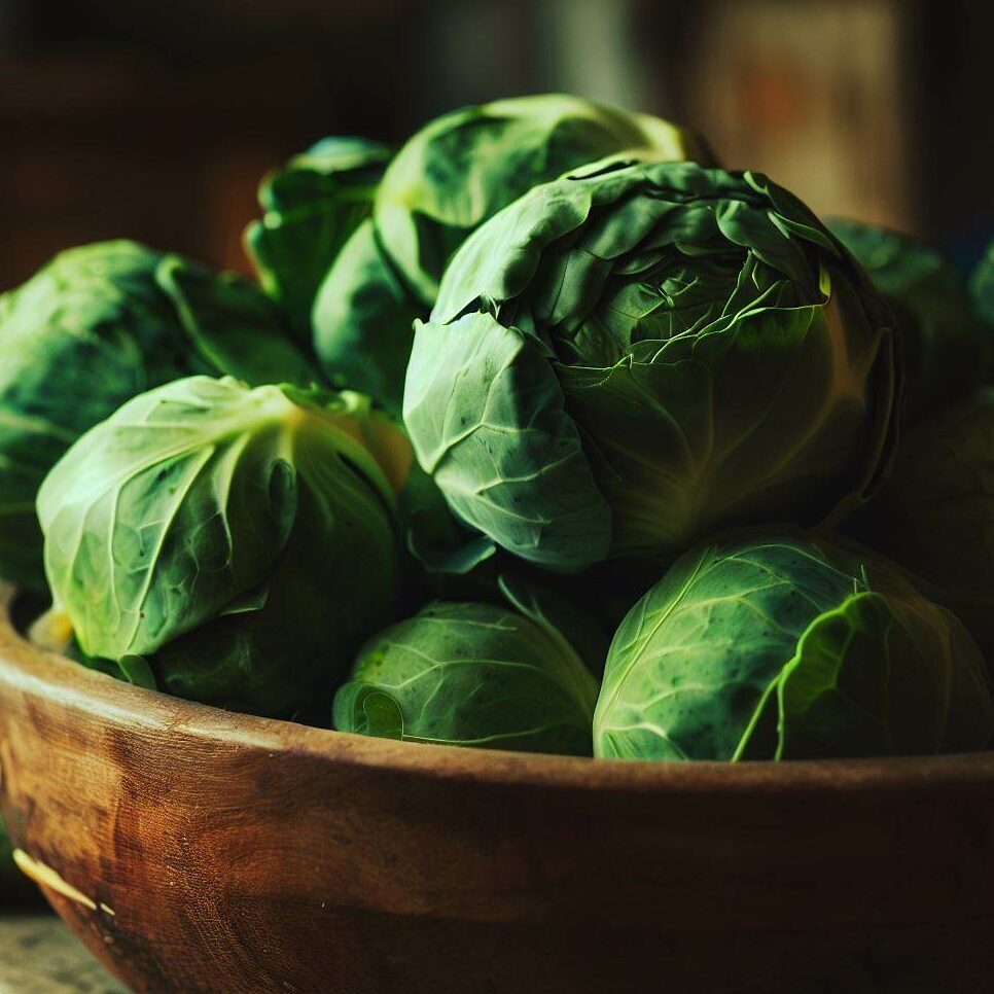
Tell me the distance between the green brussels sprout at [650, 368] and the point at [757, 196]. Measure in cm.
Around 2.2 centimeters, point to point.
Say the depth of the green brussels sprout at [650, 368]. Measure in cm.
Roughly 15.9 centimeters.
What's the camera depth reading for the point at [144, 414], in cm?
The camera is 17.9 centimeters from the point at [144, 414].
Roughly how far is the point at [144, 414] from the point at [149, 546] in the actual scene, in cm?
Roughly 1.5 centimeters in a straight line.
